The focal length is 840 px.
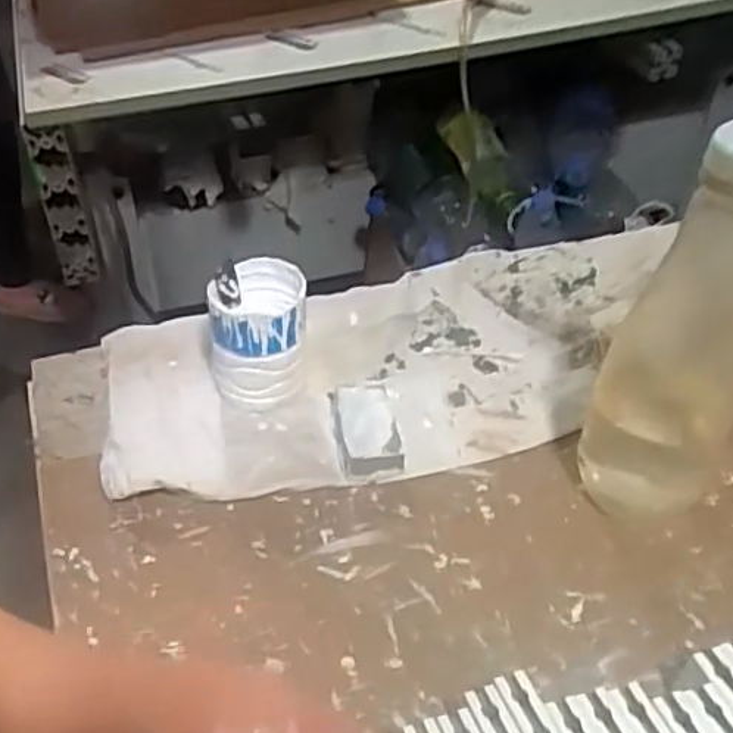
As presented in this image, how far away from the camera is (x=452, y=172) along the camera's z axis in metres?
1.431

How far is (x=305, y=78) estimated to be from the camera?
3.687ft

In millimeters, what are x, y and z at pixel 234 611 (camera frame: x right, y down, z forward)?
(-75, 140, 462)

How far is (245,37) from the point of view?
1216 millimetres

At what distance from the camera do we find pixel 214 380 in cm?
60.3

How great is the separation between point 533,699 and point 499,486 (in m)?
0.172

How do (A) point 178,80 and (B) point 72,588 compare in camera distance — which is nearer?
(B) point 72,588

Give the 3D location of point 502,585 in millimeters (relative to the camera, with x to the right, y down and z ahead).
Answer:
(77, 126, 481)

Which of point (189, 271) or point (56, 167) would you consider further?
point (189, 271)

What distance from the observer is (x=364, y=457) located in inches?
20.57

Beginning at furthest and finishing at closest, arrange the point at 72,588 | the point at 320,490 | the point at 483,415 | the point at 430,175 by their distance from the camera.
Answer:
the point at 430,175 > the point at 483,415 > the point at 320,490 > the point at 72,588

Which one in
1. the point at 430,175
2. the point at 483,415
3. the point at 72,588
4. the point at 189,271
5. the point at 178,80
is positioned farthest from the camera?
the point at 189,271

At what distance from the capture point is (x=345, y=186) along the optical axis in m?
1.601

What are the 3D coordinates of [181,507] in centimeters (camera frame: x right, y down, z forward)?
(-11.7, 8.9, 51.7)

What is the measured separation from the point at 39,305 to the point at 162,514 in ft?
6.289

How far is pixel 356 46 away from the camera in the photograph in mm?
1165

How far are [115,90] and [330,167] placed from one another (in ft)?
1.784

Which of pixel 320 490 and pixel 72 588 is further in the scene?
pixel 320 490

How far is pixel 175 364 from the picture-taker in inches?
24.48

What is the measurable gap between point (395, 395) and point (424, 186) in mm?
943

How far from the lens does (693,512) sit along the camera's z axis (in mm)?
524

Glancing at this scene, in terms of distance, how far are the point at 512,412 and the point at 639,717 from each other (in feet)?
0.781

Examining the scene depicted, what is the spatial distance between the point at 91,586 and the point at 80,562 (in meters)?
0.021
